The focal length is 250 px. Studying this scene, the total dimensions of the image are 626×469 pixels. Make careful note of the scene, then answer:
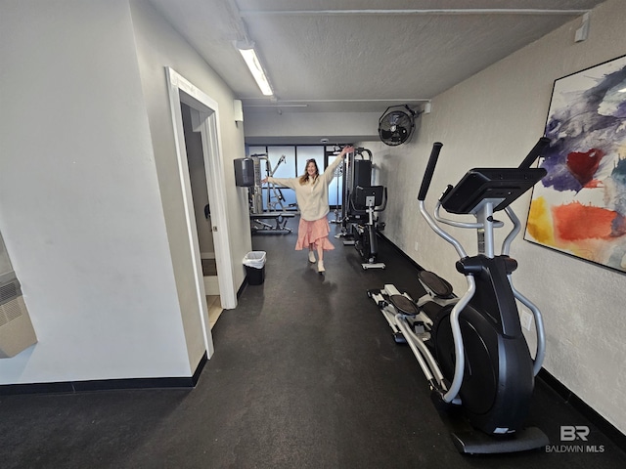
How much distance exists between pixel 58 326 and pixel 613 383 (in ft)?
11.0

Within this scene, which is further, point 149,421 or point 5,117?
point 149,421

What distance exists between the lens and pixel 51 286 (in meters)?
1.56

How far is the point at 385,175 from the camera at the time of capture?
542 cm

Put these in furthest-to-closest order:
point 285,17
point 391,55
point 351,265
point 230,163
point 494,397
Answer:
point 351,265 > point 230,163 > point 391,55 > point 285,17 > point 494,397

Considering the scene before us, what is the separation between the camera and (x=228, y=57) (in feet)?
6.75

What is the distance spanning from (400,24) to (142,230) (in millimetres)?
2075

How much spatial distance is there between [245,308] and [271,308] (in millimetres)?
298

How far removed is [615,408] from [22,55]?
11.9 feet

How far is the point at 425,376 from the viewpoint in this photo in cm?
181

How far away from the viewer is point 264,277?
140 inches

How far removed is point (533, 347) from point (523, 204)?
3.52 feet

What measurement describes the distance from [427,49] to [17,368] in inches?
149

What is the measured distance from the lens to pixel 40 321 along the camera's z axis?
5.33 feet

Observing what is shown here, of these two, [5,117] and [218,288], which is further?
[218,288]

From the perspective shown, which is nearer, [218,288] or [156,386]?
[156,386]

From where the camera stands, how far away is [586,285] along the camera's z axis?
1499 mm

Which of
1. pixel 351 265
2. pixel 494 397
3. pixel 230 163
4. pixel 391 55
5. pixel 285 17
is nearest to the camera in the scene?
pixel 494 397

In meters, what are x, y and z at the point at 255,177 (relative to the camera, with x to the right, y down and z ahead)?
(-0.73, -0.73, 3.18)

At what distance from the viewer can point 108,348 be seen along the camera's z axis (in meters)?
1.70

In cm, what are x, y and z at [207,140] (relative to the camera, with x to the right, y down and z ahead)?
(-96, -86, 229)

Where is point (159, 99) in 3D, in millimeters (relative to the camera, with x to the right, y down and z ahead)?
(-885, -783, 1448)

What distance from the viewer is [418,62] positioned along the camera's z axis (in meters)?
2.21
